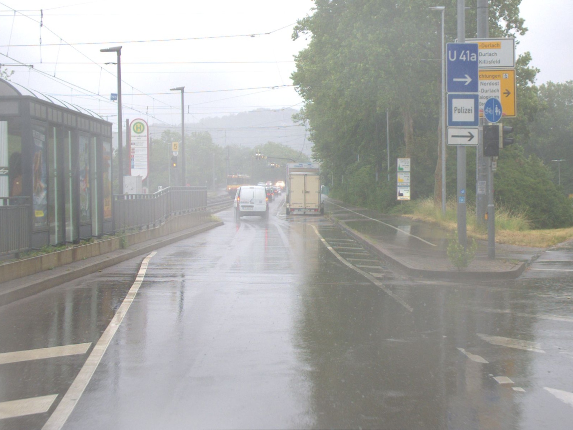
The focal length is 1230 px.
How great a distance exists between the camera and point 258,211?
210 ft

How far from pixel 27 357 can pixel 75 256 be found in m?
11.0

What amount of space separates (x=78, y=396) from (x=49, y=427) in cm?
121

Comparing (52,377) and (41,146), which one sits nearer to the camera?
(52,377)

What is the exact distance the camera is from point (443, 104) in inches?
870

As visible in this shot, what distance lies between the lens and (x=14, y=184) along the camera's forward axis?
65.9 feet

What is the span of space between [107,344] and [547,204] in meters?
56.9

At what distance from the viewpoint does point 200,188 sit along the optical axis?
152 ft

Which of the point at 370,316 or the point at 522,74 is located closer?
the point at 370,316

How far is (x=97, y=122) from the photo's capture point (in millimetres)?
25532

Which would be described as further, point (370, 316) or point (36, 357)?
point (370, 316)

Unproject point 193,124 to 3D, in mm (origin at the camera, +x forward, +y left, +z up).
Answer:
(45940, 3482, 3345)

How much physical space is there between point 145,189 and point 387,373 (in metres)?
12.8

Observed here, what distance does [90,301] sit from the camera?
54.3 feet

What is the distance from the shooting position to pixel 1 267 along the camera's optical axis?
688 inches

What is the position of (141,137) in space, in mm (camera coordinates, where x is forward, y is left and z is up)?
(35174, 4136, 2213)

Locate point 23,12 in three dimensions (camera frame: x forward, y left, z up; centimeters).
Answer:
(1587, 339, 260)

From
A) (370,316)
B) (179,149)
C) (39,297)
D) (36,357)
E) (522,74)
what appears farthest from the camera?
(179,149)

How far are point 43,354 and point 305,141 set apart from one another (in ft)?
37.6

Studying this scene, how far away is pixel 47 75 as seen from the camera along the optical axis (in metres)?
16.0

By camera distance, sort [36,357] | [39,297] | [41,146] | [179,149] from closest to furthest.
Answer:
[36,357], [39,297], [41,146], [179,149]

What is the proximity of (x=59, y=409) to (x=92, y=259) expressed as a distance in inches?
588

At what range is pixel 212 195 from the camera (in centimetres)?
5087
